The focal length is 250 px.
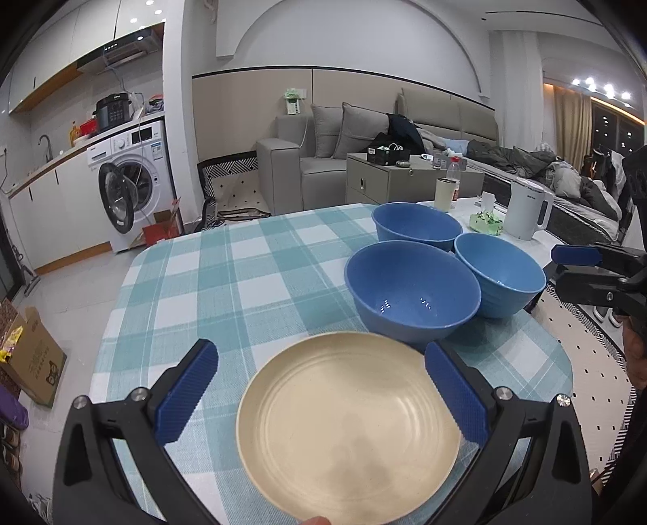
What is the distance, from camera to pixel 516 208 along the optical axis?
2.391 ft

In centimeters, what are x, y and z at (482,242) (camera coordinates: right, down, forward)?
(28.4, -4.5, 37.0)

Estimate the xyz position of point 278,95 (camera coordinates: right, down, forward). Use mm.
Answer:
(-368, -1482, 1725)

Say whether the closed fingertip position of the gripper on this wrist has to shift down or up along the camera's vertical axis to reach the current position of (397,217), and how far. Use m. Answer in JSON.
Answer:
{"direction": "up", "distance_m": 0.138}

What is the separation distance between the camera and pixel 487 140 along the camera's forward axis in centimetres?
249.9

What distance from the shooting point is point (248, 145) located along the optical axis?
1.90m

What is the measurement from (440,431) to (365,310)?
146 mm

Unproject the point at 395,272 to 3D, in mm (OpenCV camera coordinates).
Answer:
(106, 6, 346)

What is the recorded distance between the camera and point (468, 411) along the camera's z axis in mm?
65

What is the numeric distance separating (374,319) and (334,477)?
0.520ft

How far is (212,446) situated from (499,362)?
1.182 ft

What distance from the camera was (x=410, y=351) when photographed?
9.27 inches

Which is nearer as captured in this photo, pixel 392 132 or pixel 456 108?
pixel 392 132

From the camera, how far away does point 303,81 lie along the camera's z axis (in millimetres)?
1712

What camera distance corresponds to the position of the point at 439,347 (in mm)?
97

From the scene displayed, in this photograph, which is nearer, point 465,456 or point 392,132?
point 465,456

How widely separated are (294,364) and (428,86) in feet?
9.94

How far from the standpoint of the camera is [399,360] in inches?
9.49

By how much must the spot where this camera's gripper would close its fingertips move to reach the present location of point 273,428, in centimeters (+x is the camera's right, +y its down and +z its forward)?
(-4.5, 11.4, 6.3)

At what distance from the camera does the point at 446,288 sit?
0.31 meters

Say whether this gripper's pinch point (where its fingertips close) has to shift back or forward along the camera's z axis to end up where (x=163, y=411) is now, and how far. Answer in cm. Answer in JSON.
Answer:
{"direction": "back", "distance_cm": 7.3}

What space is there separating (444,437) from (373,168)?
111.1cm

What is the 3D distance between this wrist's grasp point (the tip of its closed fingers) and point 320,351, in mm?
133

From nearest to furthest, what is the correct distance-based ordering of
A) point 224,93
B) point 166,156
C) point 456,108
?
point 166,156 < point 224,93 < point 456,108

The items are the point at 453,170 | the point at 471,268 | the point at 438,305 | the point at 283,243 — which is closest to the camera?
the point at 471,268

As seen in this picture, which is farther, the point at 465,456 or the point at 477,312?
the point at 477,312

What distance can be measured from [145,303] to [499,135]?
4.07 metres
